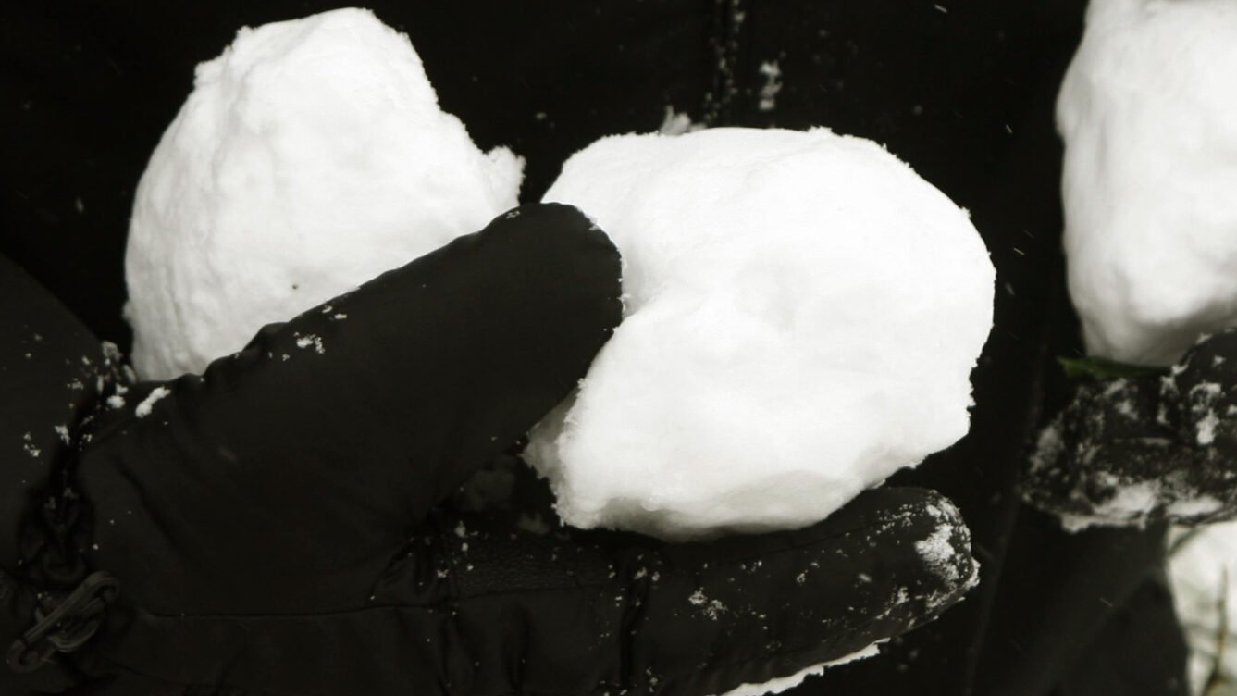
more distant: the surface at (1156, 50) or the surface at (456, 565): the surface at (1156, 50)
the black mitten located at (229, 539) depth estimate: 50.0 cm
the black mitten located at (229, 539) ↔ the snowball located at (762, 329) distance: 12.6 cm
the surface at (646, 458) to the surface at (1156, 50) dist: 18.2 cm
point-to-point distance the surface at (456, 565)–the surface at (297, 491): 4.5 cm
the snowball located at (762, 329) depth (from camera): 53.8 cm
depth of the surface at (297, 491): 49.9 cm
